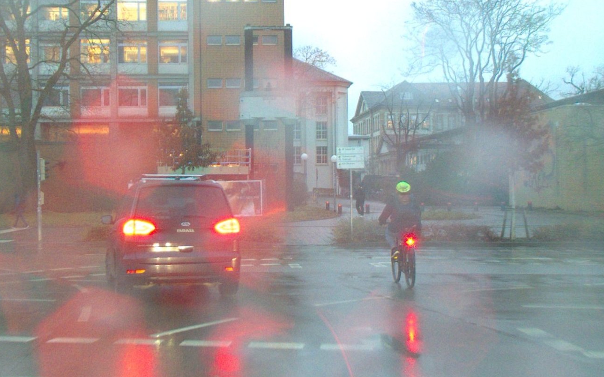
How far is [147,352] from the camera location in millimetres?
10057

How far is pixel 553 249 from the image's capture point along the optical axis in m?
26.7

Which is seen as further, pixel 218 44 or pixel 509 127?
pixel 218 44

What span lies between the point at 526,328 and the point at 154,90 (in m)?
60.4

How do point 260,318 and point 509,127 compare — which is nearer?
point 260,318

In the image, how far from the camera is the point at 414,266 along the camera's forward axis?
483 inches

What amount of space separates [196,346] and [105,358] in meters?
1.22

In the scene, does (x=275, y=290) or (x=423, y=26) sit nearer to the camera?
(x=275, y=290)

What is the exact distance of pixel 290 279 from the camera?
34.5 feet

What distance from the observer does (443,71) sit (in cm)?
6018

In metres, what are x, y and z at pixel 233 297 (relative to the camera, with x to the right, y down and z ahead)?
(-0.95, 1.44, 10.41)

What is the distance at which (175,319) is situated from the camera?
10127mm

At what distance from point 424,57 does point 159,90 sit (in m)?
23.1

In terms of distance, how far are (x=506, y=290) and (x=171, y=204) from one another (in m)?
5.47

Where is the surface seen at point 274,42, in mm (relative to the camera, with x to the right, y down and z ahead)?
(-2456, -12346, 67020)

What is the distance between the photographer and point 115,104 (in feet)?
215

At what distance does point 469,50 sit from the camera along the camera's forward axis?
5931 centimetres

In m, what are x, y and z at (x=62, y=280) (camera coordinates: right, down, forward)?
(-3.13, 1.15, 9.70)

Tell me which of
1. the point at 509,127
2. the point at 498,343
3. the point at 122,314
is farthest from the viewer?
the point at 509,127

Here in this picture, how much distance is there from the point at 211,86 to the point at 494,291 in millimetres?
58630

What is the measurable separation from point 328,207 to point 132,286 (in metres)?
39.5

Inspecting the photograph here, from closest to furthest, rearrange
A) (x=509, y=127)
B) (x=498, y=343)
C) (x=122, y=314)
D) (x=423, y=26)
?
(x=498, y=343) → (x=122, y=314) → (x=509, y=127) → (x=423, y=26)

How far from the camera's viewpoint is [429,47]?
59974 millimetres
